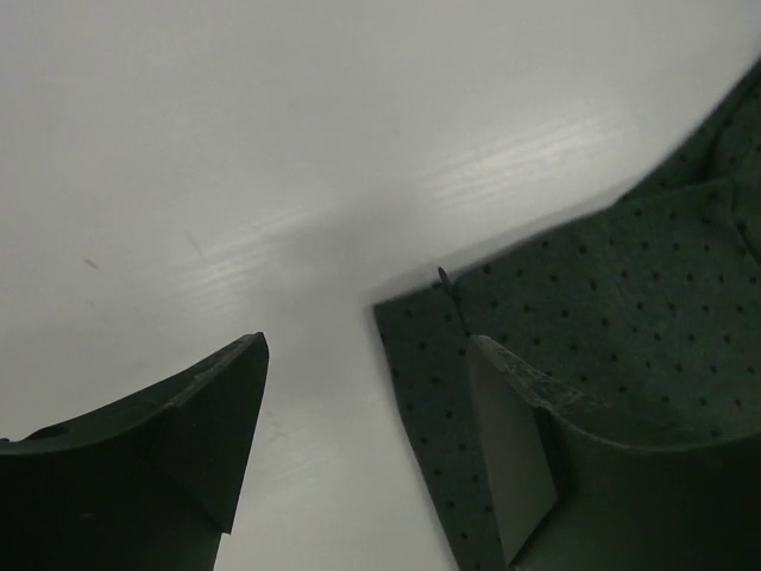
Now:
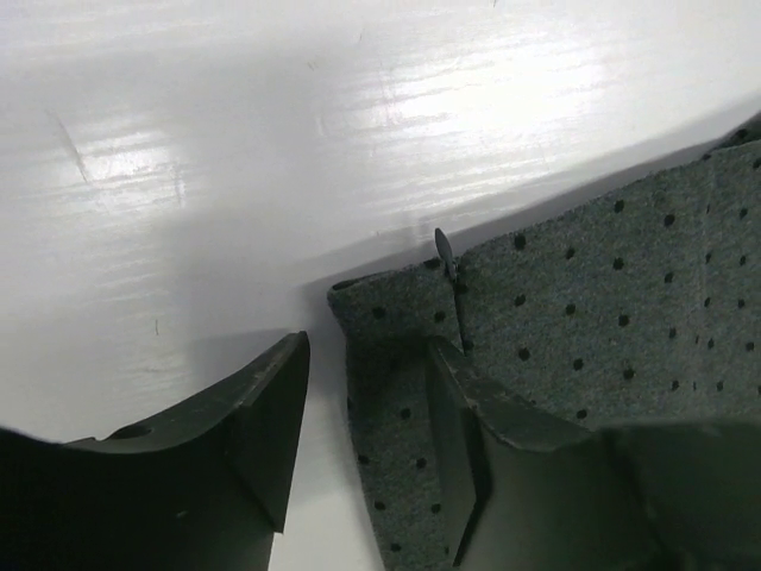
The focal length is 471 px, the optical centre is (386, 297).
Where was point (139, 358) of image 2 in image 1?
hidden
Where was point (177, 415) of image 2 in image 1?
on the gripper
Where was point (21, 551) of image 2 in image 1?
on the gripper
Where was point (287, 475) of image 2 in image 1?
on the gripper
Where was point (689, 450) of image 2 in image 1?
on the gripper
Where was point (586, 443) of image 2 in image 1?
on the gripper
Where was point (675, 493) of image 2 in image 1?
on the gripper
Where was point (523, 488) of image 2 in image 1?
on the gripper
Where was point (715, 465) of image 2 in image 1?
on the gripper
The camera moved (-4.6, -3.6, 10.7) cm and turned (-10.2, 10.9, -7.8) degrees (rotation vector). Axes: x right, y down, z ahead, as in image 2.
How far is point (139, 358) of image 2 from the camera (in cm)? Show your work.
Match in image 1: hidden, so can't triangulate
Estimated depth ≈ 13.1 cm
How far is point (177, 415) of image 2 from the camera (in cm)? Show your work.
Match in image 1: it moves with the camera, so can't triangulate
Estimated depth ≈ 8.5 cm
